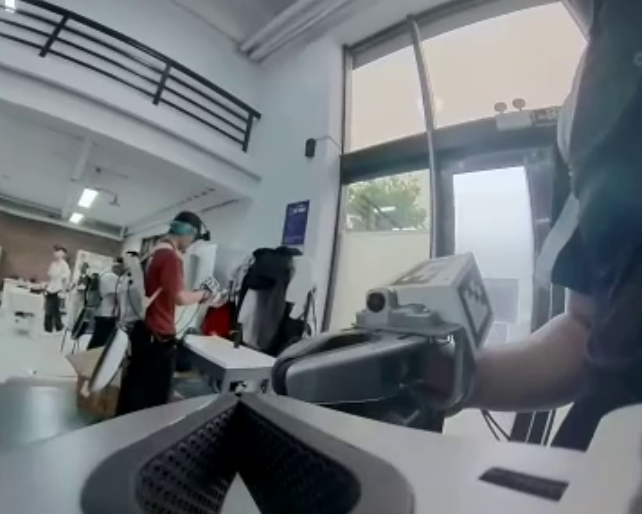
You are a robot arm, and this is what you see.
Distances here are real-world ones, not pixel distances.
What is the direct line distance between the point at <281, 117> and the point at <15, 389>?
4.07 m
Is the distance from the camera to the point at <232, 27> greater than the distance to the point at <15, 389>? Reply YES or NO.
YES
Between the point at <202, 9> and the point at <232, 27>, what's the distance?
0.52 m
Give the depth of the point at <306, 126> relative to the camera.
2.92 m
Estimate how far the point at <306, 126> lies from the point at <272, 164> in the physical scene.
0.59 m
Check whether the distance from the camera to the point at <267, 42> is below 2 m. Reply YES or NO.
NO
